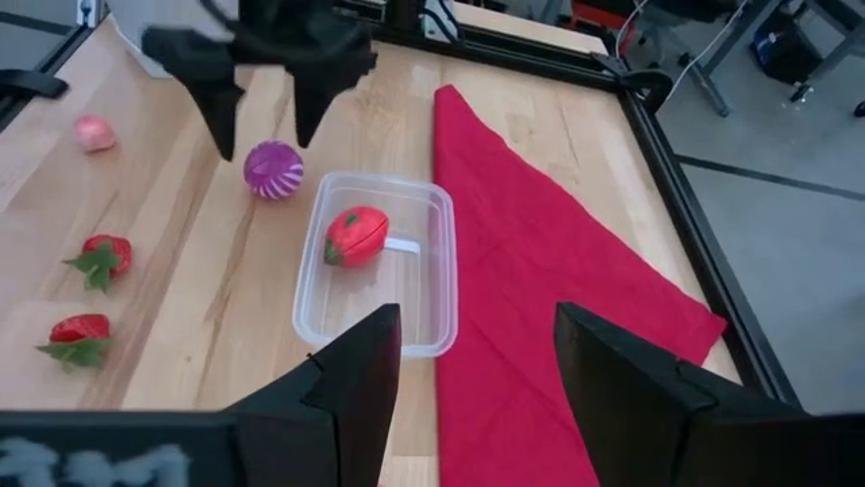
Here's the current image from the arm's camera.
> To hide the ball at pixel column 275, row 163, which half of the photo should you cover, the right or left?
Left.
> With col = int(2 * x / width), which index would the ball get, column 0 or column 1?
Column 0.
